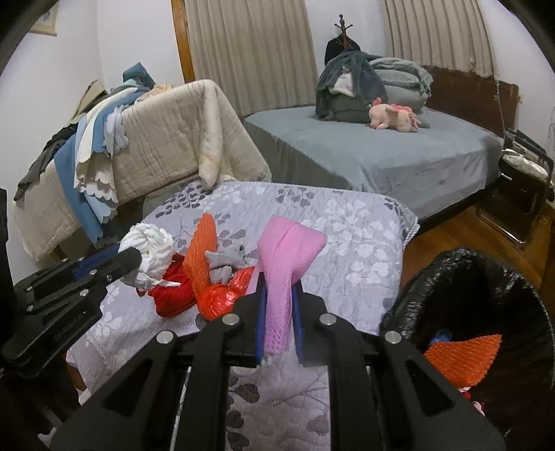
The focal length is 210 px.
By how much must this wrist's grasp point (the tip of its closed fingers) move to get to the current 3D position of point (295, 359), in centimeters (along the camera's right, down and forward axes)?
(1.6, 10.2, 6.2)

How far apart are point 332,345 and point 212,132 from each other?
0.547 meters

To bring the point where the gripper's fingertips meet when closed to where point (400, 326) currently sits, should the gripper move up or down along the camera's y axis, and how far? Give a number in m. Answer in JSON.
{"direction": "down", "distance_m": 0.060}

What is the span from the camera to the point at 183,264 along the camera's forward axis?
0.229m

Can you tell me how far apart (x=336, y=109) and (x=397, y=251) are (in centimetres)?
135.1

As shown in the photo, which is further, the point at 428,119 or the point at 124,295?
the point at 428,119

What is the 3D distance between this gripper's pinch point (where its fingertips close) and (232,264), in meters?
0.154

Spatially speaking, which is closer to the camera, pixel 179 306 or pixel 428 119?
pixel 179 306

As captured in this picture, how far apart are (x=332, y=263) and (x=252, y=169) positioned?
0.491m

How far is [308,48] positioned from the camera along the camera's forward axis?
1.948 m

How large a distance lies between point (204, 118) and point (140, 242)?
1.518 feet

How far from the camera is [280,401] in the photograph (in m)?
0.155

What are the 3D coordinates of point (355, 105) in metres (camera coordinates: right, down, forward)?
(0.503, -0.794, 1.161)

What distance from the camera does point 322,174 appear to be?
74.6 centimetres

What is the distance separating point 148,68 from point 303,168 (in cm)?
228.3

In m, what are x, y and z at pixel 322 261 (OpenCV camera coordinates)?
(0.063, 0.049, 0.296)

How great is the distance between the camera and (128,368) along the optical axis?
4.5cm

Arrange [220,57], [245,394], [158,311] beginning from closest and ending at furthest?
[245,394]
[158,311]
[220,57]

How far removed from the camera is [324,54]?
2.075 meters

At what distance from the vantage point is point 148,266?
0.155 meters

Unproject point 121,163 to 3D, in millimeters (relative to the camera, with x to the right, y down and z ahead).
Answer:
(-465, -190, 483)

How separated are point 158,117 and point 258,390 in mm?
631

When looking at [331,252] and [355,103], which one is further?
[355,103]

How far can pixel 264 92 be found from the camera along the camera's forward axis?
218.0 cm

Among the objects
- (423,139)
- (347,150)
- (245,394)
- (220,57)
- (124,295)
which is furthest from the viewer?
(220,57)

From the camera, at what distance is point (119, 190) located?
527 millimetres

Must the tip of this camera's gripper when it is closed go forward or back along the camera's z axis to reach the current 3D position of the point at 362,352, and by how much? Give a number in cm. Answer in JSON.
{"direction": "back", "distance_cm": 7.1}
